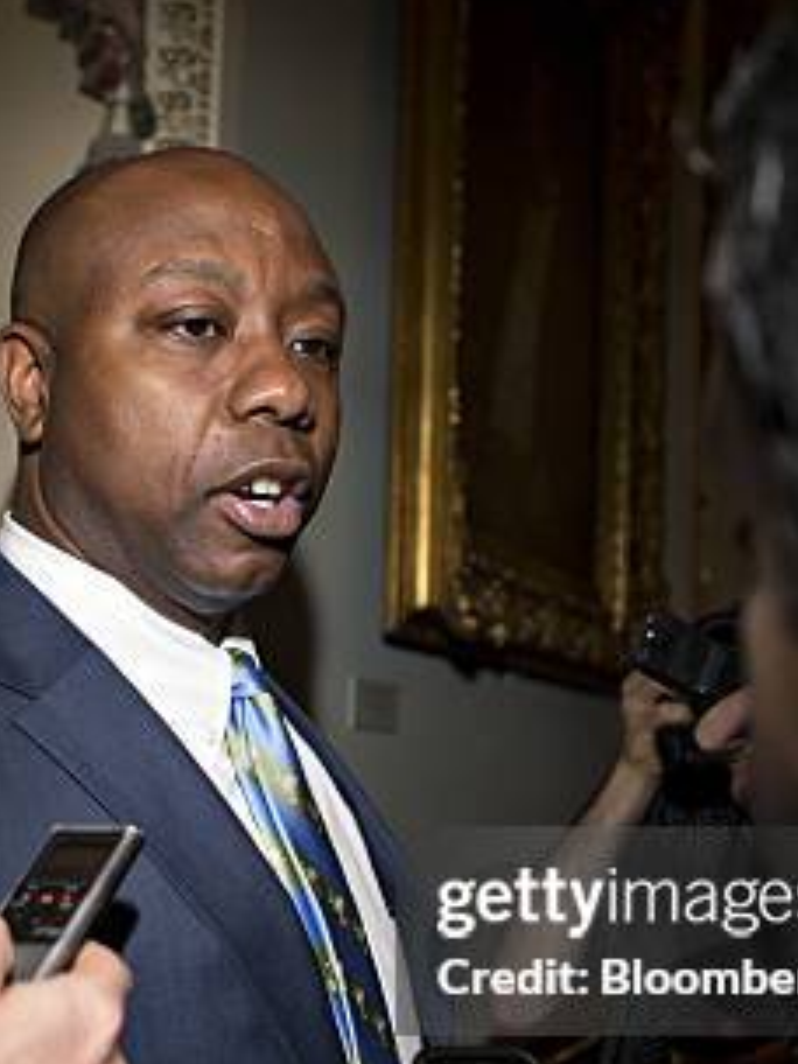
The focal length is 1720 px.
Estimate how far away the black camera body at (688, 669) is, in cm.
132.1
